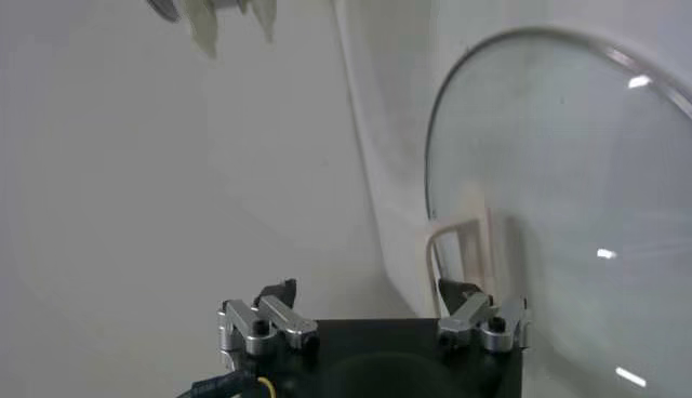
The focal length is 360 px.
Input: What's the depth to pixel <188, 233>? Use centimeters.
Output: 64.3 centimeters.
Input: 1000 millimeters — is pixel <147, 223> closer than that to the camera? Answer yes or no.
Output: Yes.
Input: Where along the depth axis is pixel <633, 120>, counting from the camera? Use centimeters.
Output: 16.2 centimeters.
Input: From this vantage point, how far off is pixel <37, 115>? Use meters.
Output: 0.569 meters.
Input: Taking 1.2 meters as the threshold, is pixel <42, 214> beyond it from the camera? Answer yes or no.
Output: No.
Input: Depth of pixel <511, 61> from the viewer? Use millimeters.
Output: 228 millimeters.
